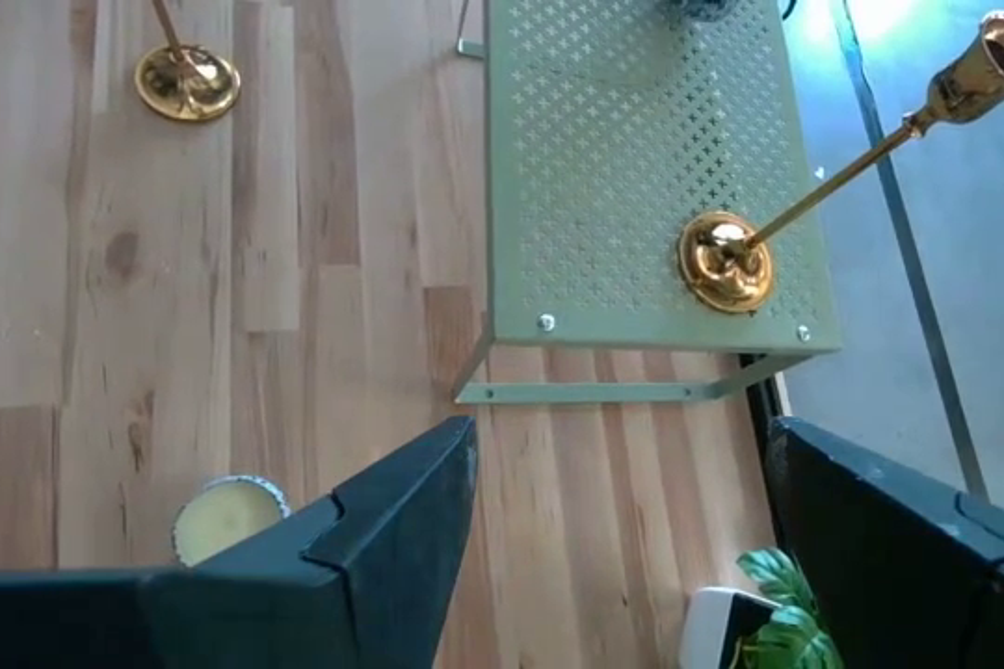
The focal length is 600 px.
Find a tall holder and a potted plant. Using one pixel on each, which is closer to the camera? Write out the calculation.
Tall holder: at (186, 82), depth ≈ 44.1 cm
Potted plant: at (724, 640), depth ≈ 39.7 cm
Depths: 39.7 < 44.1
Answer: potted plant
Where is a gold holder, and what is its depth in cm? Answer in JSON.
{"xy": [1001, 71], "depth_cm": 20.3}
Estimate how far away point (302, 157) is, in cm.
46.5
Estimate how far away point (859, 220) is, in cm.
184.8
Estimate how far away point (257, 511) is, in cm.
36.3
